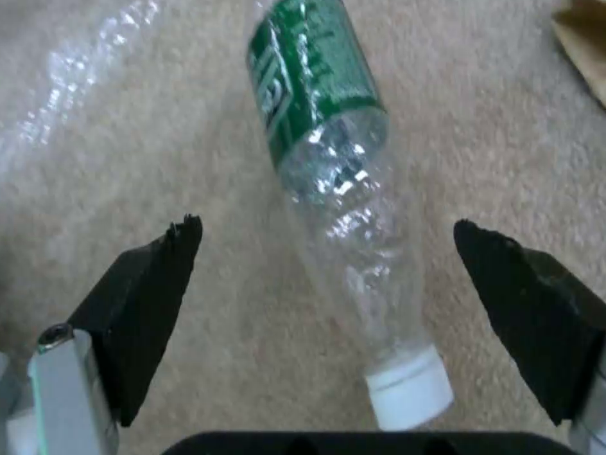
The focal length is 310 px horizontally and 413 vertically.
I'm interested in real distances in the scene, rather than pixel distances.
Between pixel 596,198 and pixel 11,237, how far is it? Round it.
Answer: 35 cm
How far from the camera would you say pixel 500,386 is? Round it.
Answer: 14 cm
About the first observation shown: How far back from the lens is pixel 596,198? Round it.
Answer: 15 cm
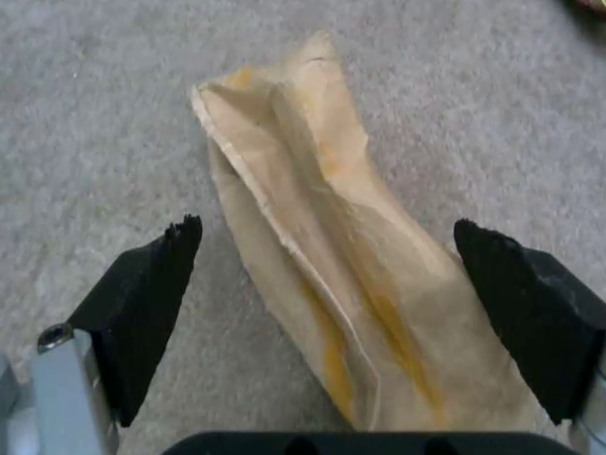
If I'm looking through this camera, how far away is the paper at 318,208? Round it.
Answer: 12 cm
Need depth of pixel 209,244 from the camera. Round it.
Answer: 16 cm
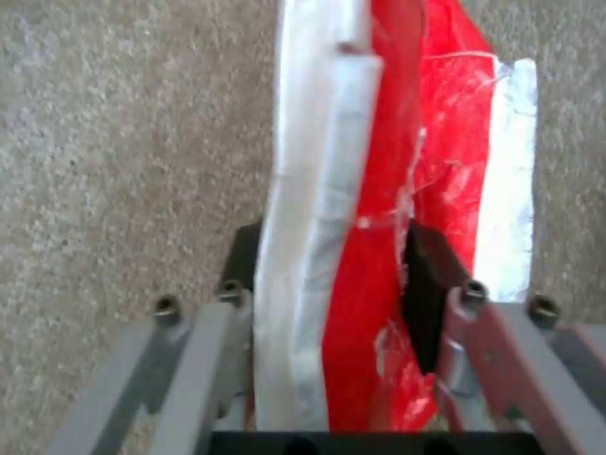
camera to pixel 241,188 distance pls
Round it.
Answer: 13 cm
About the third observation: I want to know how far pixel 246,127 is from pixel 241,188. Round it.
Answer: 2 cm
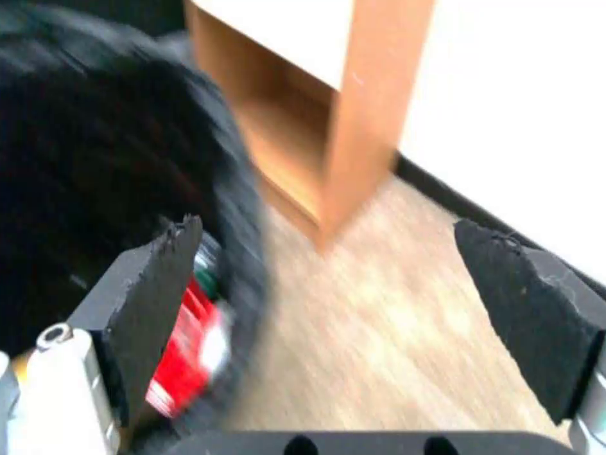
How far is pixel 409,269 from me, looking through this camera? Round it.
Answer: 66 cm
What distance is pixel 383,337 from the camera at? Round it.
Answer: 56 cm
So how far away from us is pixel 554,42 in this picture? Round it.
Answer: 54 cm
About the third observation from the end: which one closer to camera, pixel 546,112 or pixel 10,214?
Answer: pixel 10,214
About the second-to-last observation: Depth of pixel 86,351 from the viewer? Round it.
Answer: 12 cm
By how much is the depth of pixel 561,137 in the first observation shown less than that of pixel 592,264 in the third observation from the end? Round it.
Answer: 3 cm
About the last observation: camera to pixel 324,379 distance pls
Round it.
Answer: 51 cm
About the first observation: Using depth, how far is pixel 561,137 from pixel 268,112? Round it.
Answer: 15 cm
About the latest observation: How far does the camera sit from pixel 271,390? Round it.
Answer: 49 cm
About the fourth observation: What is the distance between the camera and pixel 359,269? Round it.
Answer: 65 cm
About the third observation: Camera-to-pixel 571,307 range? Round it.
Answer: 14 cm
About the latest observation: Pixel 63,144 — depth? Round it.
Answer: 27 cm
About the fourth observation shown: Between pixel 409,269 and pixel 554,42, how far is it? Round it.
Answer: 39 cm
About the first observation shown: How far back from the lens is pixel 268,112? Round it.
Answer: 14 cm
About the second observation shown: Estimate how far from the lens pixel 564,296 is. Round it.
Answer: 8 cm
